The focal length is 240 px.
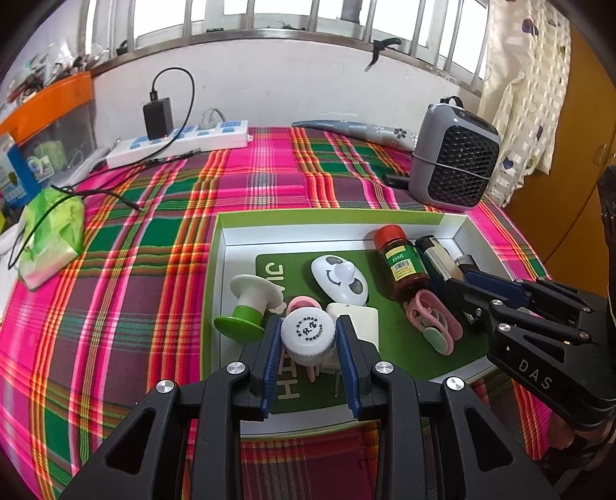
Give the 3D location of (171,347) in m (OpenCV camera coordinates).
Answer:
(-0.087, 0.055, 0.127)

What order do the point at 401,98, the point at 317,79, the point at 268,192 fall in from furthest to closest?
1. the point at 401,98
2. the point at 317,79
3. the point at 268,192

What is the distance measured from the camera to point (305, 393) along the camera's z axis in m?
0.120

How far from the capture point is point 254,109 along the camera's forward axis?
0.455m

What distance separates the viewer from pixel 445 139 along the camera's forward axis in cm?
19.7

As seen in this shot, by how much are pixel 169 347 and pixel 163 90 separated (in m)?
0.542

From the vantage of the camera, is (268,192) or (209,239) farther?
(268,192)

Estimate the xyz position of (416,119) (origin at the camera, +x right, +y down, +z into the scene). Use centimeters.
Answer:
(31.5, -41.0, 54.1)

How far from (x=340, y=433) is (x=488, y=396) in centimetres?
11.9

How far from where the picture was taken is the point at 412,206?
0.258 meters

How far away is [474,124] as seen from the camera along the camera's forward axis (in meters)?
0.178

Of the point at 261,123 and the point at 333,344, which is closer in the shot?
the point at 333,344

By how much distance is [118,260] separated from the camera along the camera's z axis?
164 mm

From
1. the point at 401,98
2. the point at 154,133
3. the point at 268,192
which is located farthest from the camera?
the point at 401,98

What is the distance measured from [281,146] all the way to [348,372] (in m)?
0.342

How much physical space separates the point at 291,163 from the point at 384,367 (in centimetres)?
28.5

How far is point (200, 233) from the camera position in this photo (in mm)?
194

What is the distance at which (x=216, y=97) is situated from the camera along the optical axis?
0.407m

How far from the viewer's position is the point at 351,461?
0.095 meters

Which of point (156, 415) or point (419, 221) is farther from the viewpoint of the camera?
point (419, 221)

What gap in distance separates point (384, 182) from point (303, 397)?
0.903 ft

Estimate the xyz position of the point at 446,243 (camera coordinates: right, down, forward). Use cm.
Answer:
(14.8, -1.9, 22.0)

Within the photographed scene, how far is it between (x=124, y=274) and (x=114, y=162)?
0.264m
